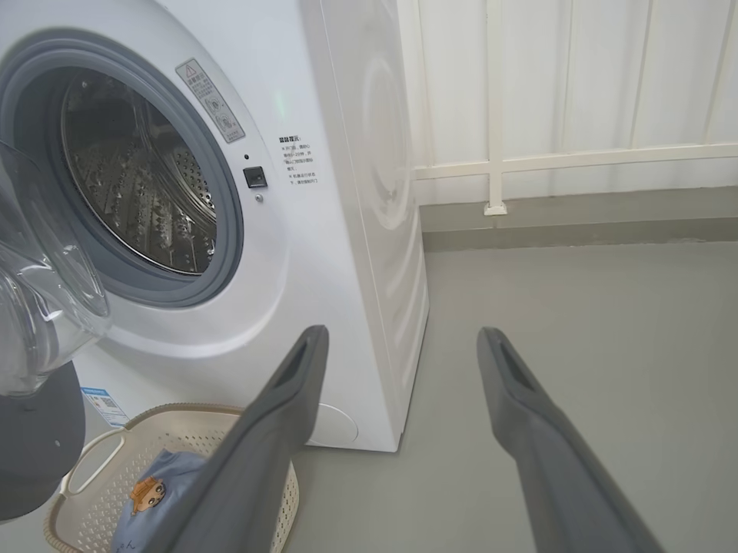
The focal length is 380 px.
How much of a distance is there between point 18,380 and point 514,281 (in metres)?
0.978

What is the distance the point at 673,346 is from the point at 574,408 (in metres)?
0.276

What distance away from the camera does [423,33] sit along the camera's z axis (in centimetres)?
115.2

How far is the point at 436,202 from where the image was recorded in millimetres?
1401

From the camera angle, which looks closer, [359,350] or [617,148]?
[359,350]

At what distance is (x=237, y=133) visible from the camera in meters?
0.405

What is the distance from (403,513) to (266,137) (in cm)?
52.0

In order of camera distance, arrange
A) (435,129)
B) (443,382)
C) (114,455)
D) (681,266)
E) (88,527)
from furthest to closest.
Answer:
(435,129)
(681,266)
(443,382)
(114,455)
(88,527)

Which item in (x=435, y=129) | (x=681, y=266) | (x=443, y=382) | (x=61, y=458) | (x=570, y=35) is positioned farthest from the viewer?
(x=435, y=129)

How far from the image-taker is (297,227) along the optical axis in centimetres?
41.8

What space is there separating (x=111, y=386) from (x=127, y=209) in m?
0.333

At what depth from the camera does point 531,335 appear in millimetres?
806

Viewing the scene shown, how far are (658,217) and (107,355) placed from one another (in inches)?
53.57

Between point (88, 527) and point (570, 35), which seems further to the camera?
point (570, 35)

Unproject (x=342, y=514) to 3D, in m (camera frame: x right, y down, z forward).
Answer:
(-0.041, 0.355, 0.538)

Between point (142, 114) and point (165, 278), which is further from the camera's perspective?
point (142, 114)

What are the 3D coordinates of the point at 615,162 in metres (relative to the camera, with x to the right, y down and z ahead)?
(0.739, -0.345, 1.115)

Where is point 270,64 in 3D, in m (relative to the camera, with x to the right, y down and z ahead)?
(-0.085, -0.184, 0.347)

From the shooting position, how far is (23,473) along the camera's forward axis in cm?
29.9

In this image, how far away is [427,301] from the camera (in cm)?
90.8

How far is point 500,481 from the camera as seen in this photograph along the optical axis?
0.533 meters

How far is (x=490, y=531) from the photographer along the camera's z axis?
475 millimetres

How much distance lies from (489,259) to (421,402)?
0.596 metres
